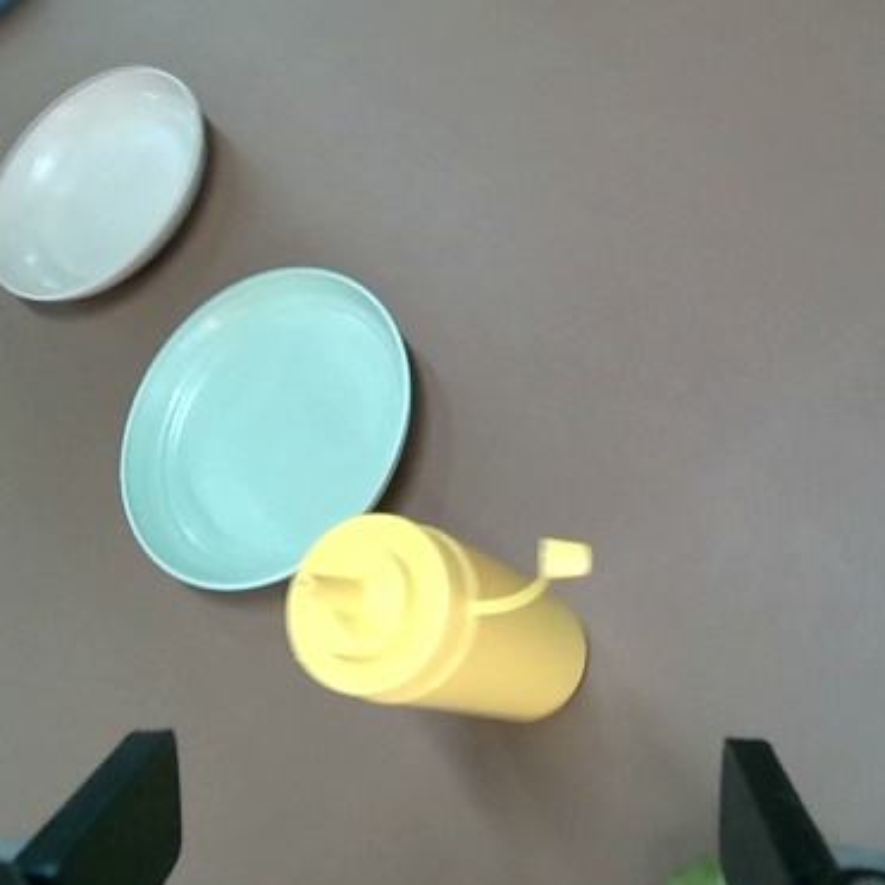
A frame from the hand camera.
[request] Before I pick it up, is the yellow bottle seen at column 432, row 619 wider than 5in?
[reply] No.
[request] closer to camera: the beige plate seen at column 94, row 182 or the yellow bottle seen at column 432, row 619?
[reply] yellow bottle
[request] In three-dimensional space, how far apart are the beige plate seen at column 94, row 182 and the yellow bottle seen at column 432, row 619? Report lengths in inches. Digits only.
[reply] 21.6
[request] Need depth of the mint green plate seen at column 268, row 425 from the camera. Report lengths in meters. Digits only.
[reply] 0.553
